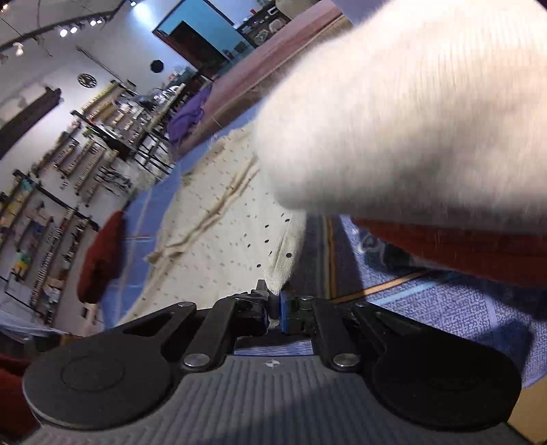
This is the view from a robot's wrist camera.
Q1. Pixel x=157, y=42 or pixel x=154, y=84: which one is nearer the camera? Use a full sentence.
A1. Between pixel x=157, y=42 and pixel x=154, y=84, the one that comes first in depth is pixel x=157, y=42.

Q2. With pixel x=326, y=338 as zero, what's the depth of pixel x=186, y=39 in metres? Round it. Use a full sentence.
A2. How much farther pixel x=186, y=39 is than pixel x=326, y=338 from the camera: 3.8 meters.

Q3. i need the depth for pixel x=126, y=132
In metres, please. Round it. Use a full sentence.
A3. The depth at pixel x=126, y=132 is 3.8 meters.

